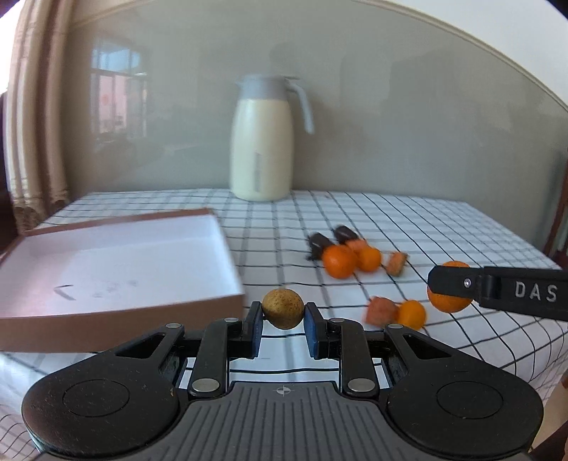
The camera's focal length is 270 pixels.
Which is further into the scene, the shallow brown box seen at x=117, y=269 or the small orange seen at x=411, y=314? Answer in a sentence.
The shallow brown box is farther.
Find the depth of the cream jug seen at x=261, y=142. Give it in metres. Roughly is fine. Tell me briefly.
Close to 0.50 m.
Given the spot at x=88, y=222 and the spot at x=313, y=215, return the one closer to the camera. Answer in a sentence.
I'd say the spot at x=88, y=222.
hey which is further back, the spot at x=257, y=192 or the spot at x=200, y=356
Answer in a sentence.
The spot at x=257, y=192 is deeper.
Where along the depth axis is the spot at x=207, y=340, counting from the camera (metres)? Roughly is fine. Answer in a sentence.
That's 0.08 m.
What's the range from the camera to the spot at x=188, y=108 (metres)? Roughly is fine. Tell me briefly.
Around 0.56 m.
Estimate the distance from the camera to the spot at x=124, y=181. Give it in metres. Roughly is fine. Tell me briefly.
0.61 m or so.
